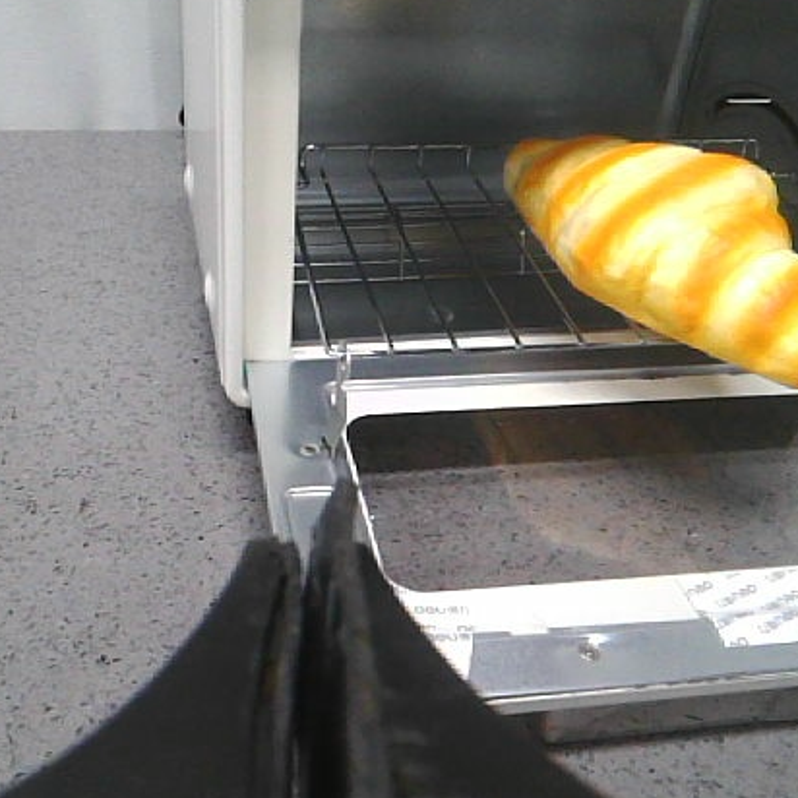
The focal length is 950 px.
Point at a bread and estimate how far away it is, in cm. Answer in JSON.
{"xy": [667, 231], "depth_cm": 32.5}
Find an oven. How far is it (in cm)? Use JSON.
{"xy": [645, 537], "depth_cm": 35.8}
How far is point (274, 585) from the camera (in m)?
0.106
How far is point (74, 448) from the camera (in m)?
0.389
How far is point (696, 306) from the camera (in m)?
0.321
